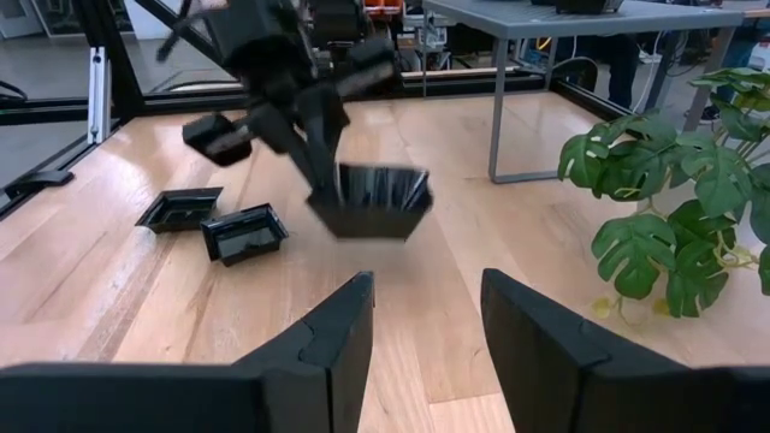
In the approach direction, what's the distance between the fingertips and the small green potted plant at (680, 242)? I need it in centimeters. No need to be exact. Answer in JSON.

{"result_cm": 12}

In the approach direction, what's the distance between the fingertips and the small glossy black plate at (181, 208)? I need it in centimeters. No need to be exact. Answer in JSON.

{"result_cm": 25}

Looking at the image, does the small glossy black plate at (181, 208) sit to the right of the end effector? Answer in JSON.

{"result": false}

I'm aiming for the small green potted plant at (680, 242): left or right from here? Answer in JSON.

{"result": "right"}

